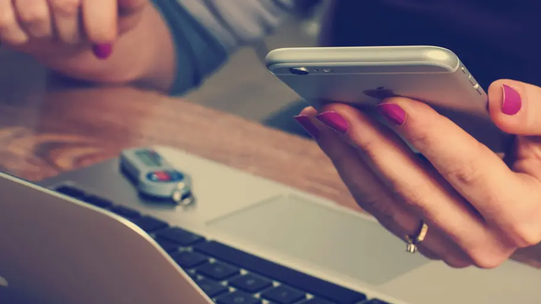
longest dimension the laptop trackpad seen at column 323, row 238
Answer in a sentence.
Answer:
In the real world, the longest dimension of the laptop trackpad seen at column 323, row 238 is about 4.1 inches.
